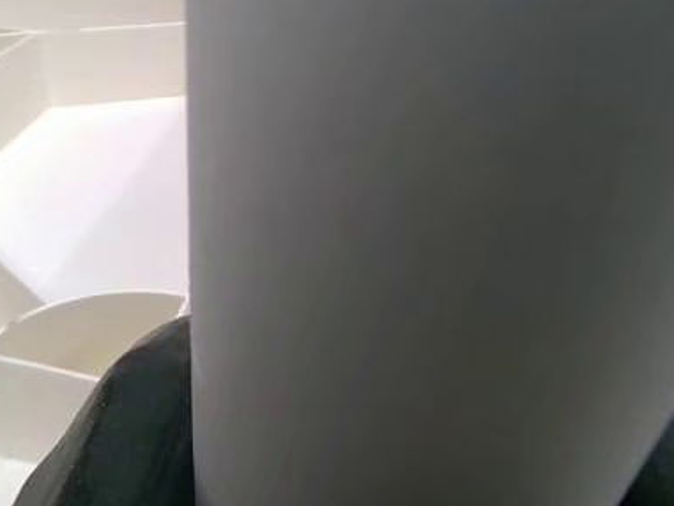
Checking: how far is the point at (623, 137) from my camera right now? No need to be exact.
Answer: 5 cm
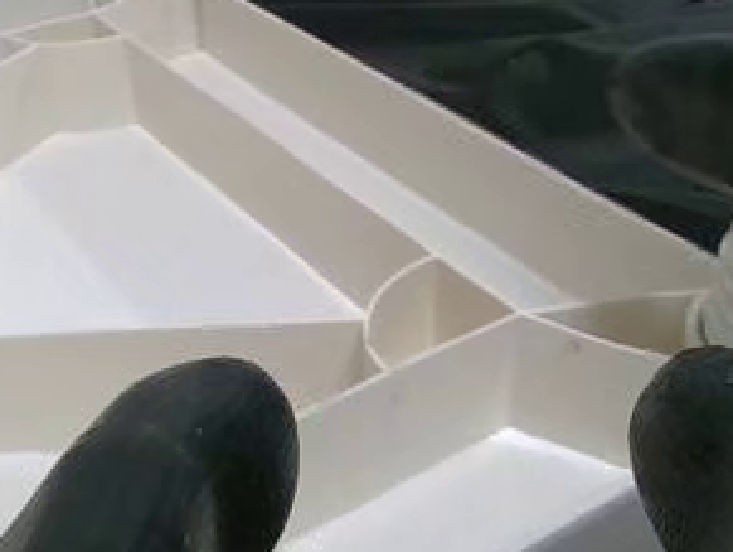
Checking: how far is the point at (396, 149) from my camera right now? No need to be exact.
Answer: 31 cm
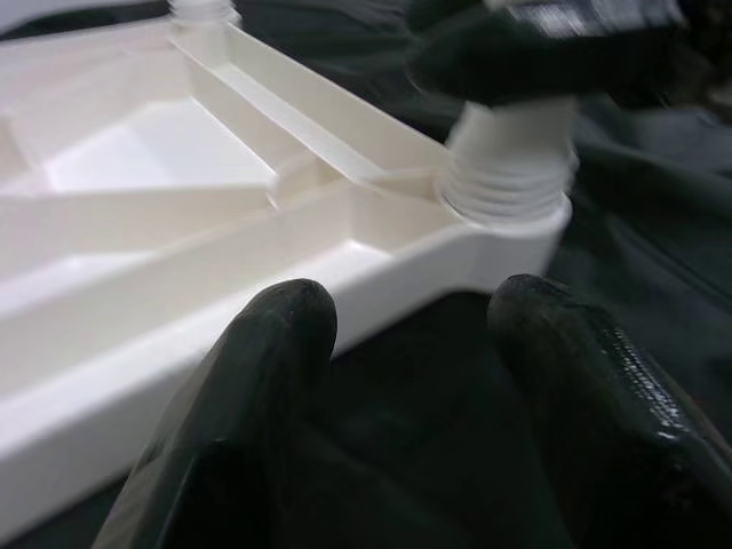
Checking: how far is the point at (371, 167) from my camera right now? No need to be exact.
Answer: 24 cm
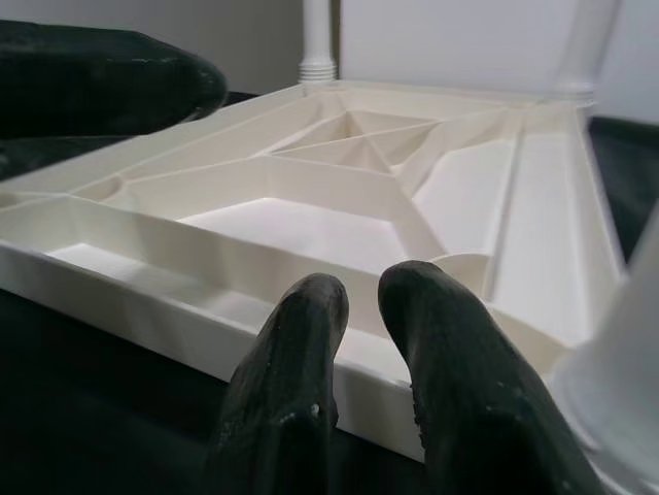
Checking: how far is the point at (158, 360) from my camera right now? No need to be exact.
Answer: 16 cm
